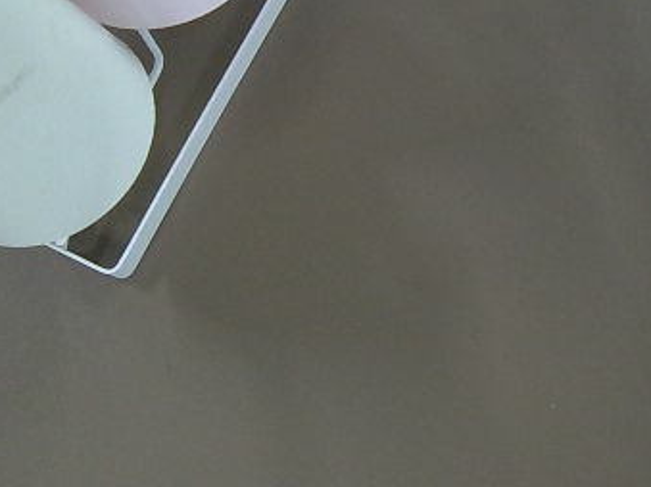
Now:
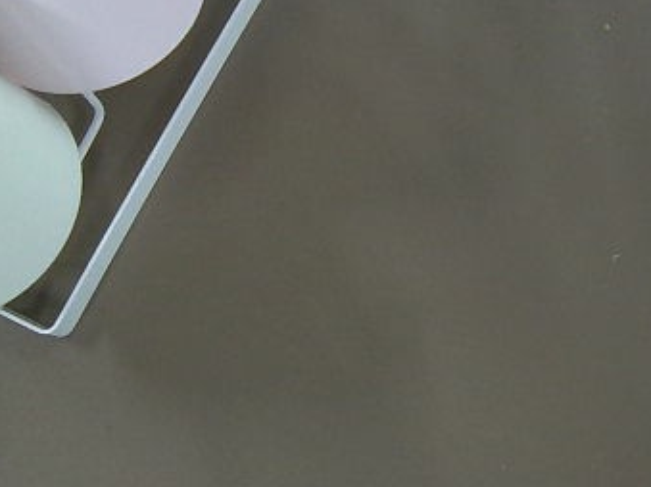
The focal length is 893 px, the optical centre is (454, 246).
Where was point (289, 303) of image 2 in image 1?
[340, 246]
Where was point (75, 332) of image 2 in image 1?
[136, 273]
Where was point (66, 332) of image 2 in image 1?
[127, 273]
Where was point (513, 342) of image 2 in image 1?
[559, 284]
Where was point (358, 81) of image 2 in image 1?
[407, 32]
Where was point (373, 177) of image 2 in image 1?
[422, 125]
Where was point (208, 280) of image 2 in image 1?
[262, 224]
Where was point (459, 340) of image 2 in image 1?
[507, 282]
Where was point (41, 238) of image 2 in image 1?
[118, 164]
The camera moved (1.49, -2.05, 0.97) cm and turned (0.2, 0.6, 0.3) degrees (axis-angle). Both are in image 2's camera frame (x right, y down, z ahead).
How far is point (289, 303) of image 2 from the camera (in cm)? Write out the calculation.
Match in image 1: (340, 246)
Lens distortion: small
With the camera's turn undone = (340, 246) rotated by (-0.2, -0.6, -0.3) degrees = (330, 250)
Shift in y = 250 - 303 = -53 px
Pixels from centre = 250 - 246 = 4 px
Depth = (focal length * move down - pixels from centre * move ahead) / shift = (893 * (-2.05) - 4 * 0.97) / (-53) = (-1830.65 - 3.88) / (-53) = -1834.53 / (-53) = 34.6 cm
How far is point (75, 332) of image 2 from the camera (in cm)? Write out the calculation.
Match in image 1: (136, 273)
Lens distortion: small
With the camera's turn undone = (136, 273) rotated by (-0.2, -0.6, -0.3) degrees = (126, 278)
Shift in y = 278 - 332 = -54 px
Pixels from centre = 278 - 246 = 32 px
Depth = (focal length * move down - pixels from centre * move ahead) / shift = (893 * (-2.05) - 32 * 0.97) / (-54) = (-1830.65 - 31.04) / (-54) = -1861.69 / (-54) = 34.5 cm
